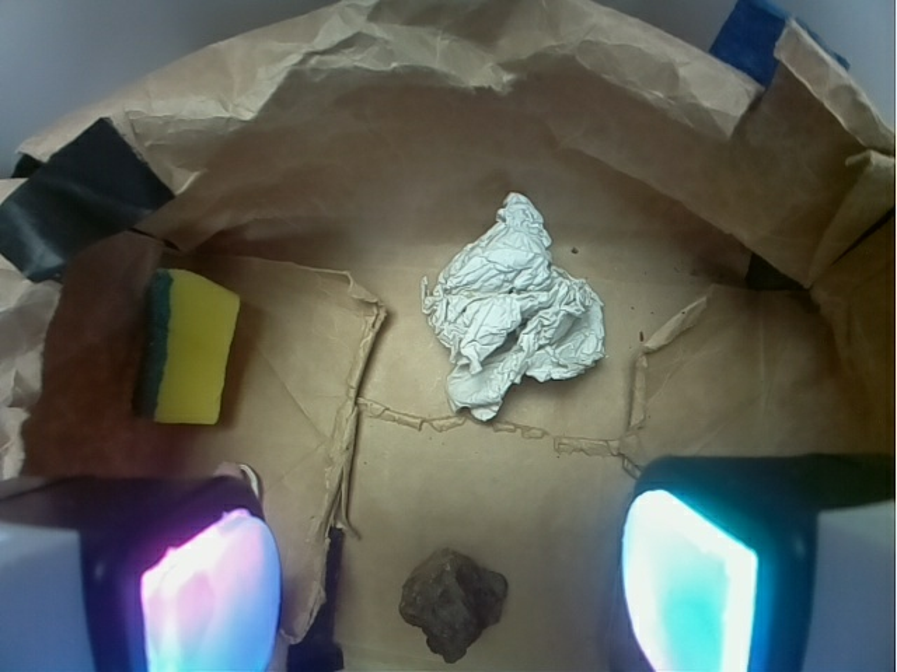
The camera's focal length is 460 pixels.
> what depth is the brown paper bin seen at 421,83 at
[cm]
I'd say 11.4 centimetres.
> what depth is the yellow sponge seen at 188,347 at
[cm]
I'd say 16.2 centimetres.
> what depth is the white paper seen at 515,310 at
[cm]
I'd say 14.6 centimetres.
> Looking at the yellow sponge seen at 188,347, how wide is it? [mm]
About 29 millimetres, judging by the image.
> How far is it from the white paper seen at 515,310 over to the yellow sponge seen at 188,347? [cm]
Roughly 11.4 centimetres in a straight line.
